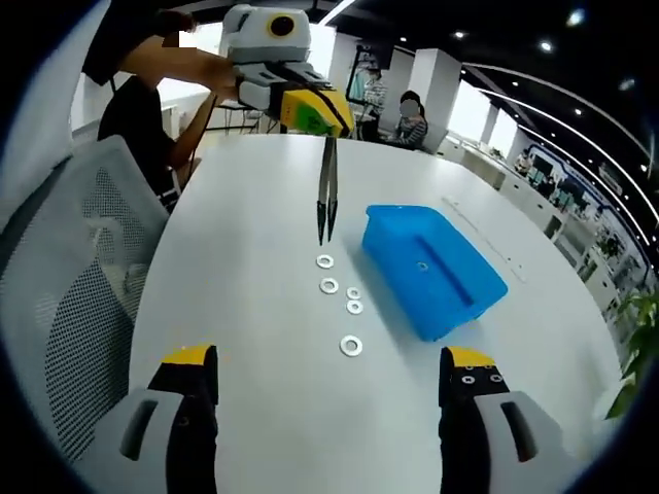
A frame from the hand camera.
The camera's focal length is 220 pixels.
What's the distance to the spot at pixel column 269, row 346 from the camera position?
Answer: 0.161 meters
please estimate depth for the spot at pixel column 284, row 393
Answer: 0.134 meters
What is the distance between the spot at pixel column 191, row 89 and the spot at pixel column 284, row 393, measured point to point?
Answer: 4.900 meters
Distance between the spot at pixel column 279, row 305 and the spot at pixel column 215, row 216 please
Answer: 0.172 meters
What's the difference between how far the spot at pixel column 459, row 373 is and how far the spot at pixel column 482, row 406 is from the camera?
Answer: 0.025 meters
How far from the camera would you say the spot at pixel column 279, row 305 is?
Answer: 0.194 meters
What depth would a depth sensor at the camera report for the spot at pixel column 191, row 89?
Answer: 2.639 meters
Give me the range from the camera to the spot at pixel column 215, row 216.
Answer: 0.275 meters
